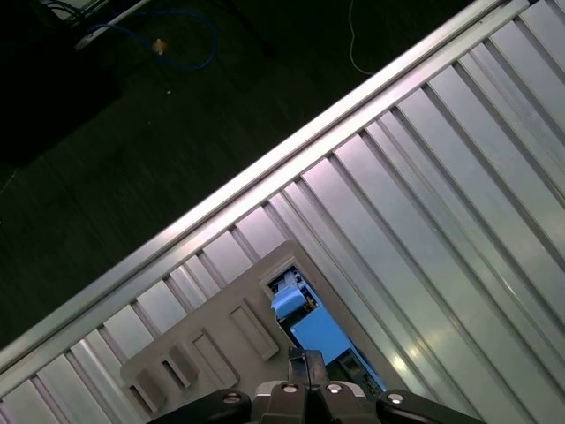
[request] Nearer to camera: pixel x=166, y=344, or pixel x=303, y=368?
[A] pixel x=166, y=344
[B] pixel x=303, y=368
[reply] B
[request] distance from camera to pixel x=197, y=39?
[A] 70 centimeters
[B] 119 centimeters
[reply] B
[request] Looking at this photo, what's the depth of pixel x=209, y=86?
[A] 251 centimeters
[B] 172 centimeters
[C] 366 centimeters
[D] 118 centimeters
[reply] D
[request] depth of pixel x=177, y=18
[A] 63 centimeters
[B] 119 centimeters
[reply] B
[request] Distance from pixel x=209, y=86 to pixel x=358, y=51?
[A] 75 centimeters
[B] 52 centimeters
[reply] B
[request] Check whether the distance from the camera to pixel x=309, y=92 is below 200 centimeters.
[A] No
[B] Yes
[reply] B
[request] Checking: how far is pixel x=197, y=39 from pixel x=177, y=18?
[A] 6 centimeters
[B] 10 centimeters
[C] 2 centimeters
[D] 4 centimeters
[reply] B
